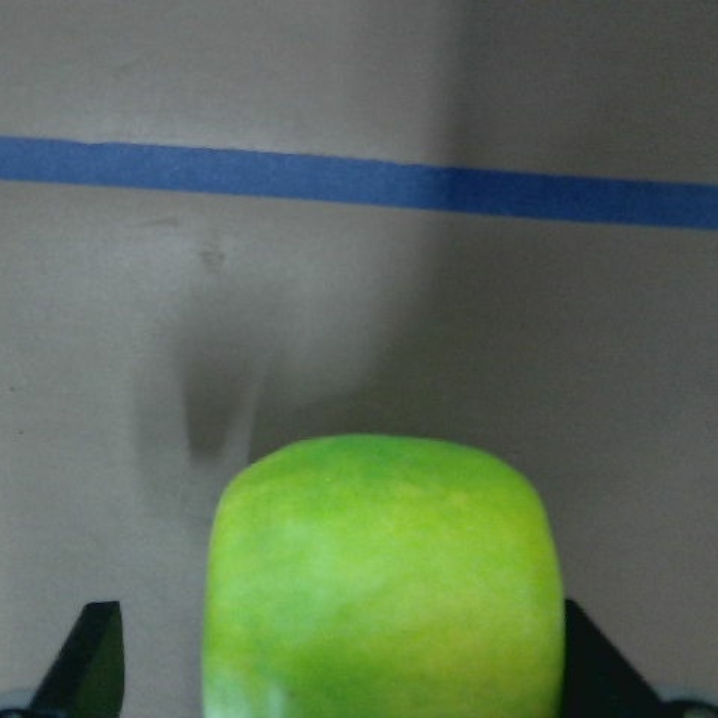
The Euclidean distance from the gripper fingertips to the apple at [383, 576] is 0.044 m.
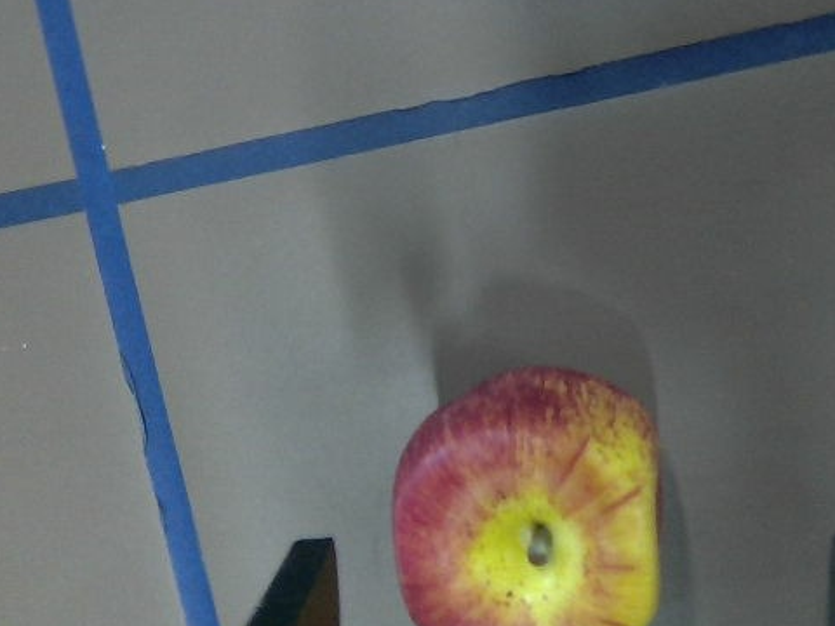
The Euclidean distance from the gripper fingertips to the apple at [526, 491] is 0.028 m.
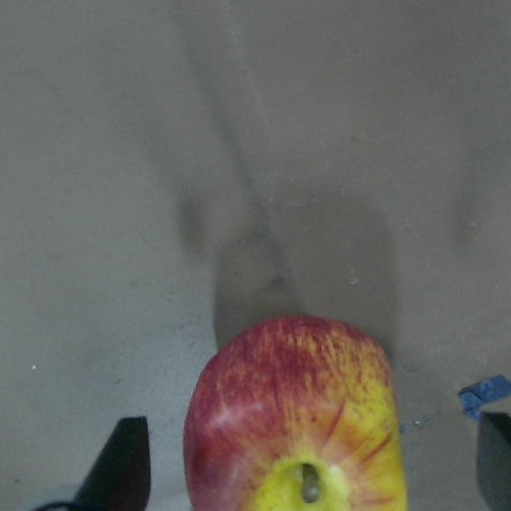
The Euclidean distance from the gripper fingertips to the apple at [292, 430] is 0.024 m.
